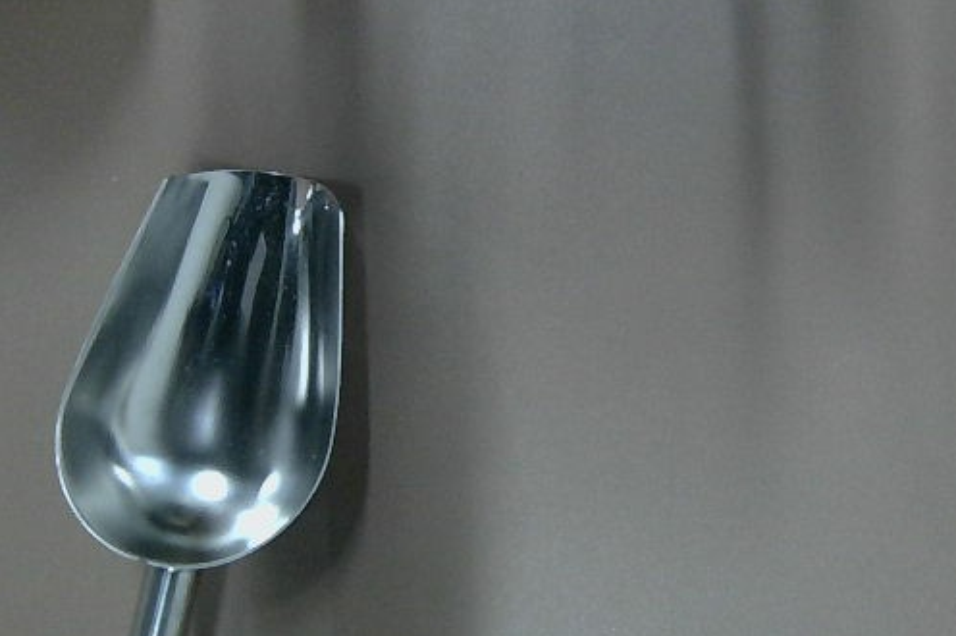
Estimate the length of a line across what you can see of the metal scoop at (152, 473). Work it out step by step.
Actual size ≈ 7.5 cm
Endpoints: (56, 432), (283, 531)
Size in the image = √((283 - 56)² + (531 - 432)²) = 248 px
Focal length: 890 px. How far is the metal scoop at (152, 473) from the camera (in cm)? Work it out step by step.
Distance from the camera = focal length · actual size / size in the image = 890 · 7.5 / 248 = 26.9 cm
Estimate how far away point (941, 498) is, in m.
0.293
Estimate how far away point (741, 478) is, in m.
0.296
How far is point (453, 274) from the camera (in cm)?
30.0
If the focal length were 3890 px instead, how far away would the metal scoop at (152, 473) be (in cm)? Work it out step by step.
Distance from the camera = focal length · actual size / size in the image = 3890 · 7.5 / 248 = 117.6 cm
